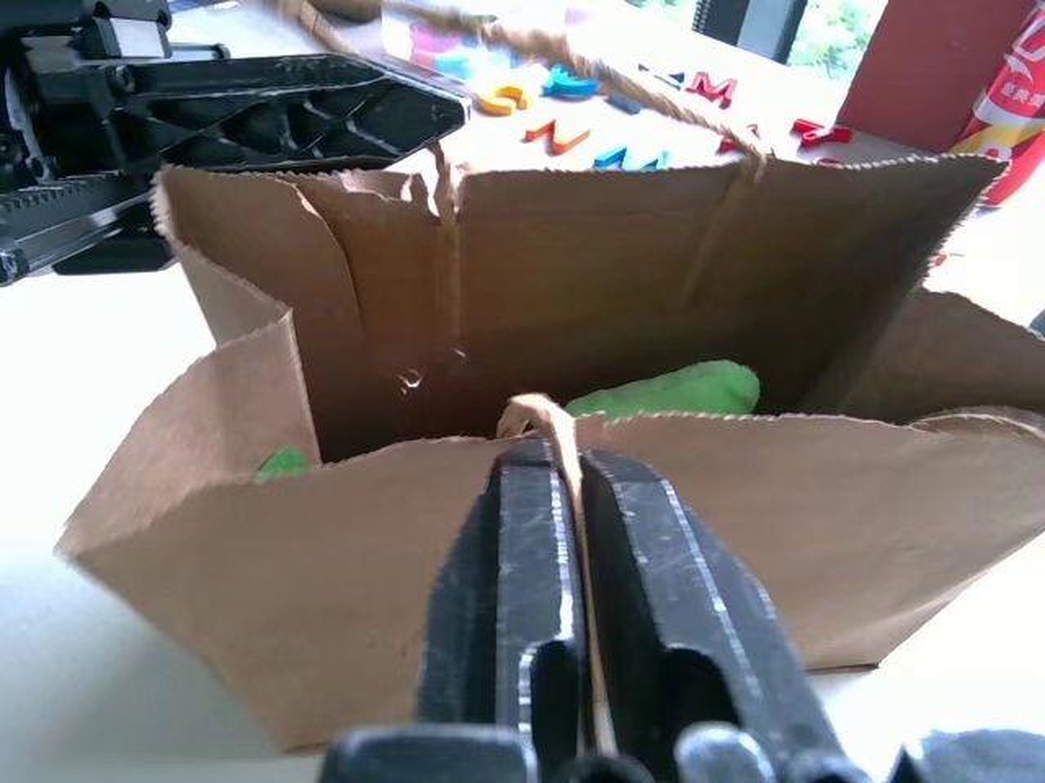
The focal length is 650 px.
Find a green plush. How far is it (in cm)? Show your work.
Position in the image: (668, 393)
Edge pixels: (597, 390), (759, 386)
Size in pixels = √((759 − 597)² + (390 − 386)²) = 162 px
True size ≈ 5.5 cm
Distance from the camera = focal length × true size / size in pixels = 650 × 5.5 / 162 = 22.1 cm
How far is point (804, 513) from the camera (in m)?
0.141
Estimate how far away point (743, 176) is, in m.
0.187
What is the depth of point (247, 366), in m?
0.110
